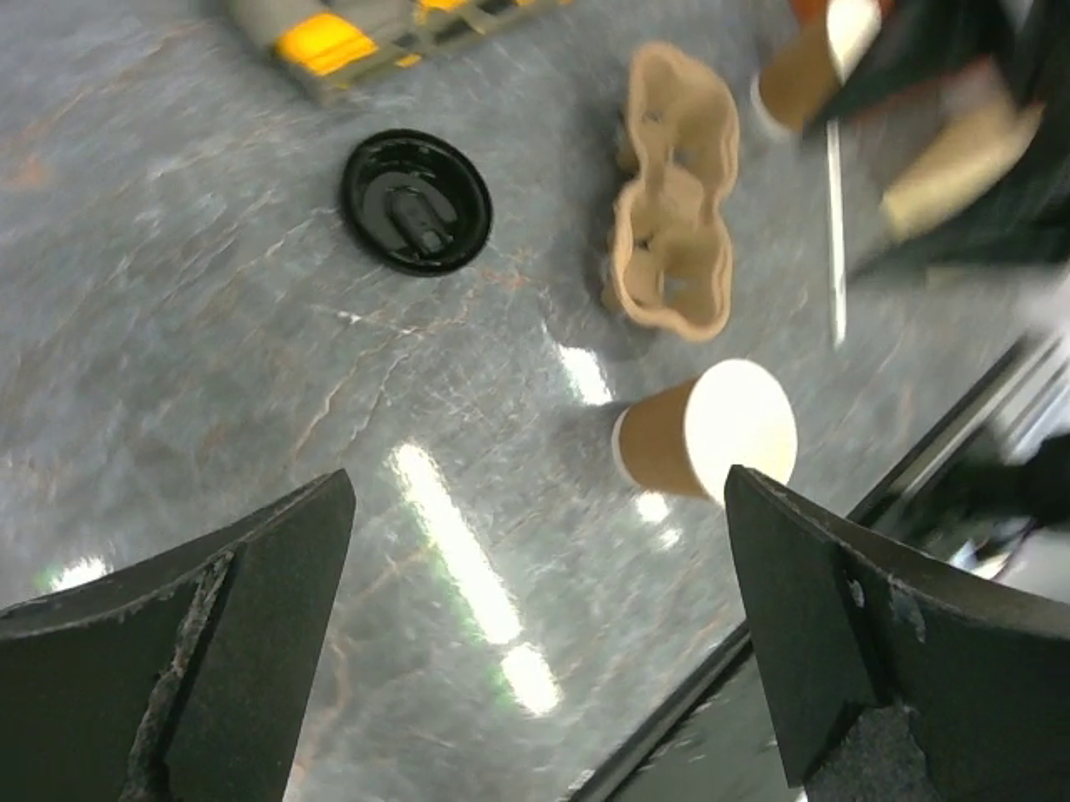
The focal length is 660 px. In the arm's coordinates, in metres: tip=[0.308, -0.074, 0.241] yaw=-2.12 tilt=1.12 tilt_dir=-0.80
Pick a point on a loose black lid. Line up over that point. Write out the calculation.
Loose black lid: pixel (417, 201)
Going straight down, the gripper lands at: (346, 507)
Error right in the picture ≈ 0.031 m
Error up in the picture ≈ 0.182 m
Picture right, in the arm's axes = (cos(yaw), sin(yaw)) = (cos(-2.12), sin(-2.12)) = (-0.522, -0.853)
Picture up, in the arm's axes = (-sin(yaw), cos(yaw)) = (0.853, -0.522)
Move = error right * picture right + error up * picture up = 0.031 * (-0.522, -0.853) + 0.182 * (0.853, -0.522) = (0.139, -0.121) m
New position = tip + move = (0.308, -0.074) + (0.139, -0.121) = (0.447, -0.195) m
Distance to move = sqrt(0.139^2 + (-0.121)^2) = 0.184 m
Lined up before moving (within 0.02 m)? 0.184 >= 0.02, so no
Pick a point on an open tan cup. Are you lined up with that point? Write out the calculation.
Open tan cup: pixel (703, 438)
Going straight down, the gripper lands at: (346, 507)
Error right in the picture ≈ 0.180 m
Error up in the picture ≈ 0.037 m
Picture right, in the arm's axes = (cos(yaw), sin(yaw)) = (cos(-2.12), sin(-2.12)) = (-0.522, -0.853)
Picture up, in the arm's axes = (-sin(yaw), cos(yaw)) = (0.853, -0.522)
Move = error right * picture right + error up * picture up = 0.180 * (-0.522, -0.853) + 0.037 * (0.853, -0.522) = (-0.062, -0.173) m
New position = tip + move = (0.308, -0.074) + (-0.062, -0.173) = (0.246, -0.247) m
Distance to move = sqrt((-0.062)^2 + (-0.173)^2) = 0.184 m
Lined up (within 0.02 m)? 0.184 >= 0.02, so no
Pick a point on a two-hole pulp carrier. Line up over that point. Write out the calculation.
Two-hole pulp carrier: pixel (674, 191)
Going straight down, the gripper lands at: (346, 507)
Error right in the picture ≈ 0.200 m
Error up in the picture ≈ 0.213 m
Picture right, in the arm's axes = (cos(yaw), sin(yaw)) = (cos(-2.12), sin(-2.12)) = (-0.522, -0.853)
Picture up, in the arm's axes = (-sin(yaw), cos(yaw)) = (0.853, -0.522)
Move = error right * picture right + error up * picture up = 0.200 * (-0.522, -0.853) + 0.213 * (0.853, -0.522) = (0.077, -0.282) m
New position = tip + move = (0.308, -0.074) + (0.077, -0.282) = (0.385, -0.356) m
Distance to move = sqrt(0.077^2 + (-0.282)^2) = 0.292 m
Lined up before moving (within 0.02 m)? 0.292 >= 0.02, so no
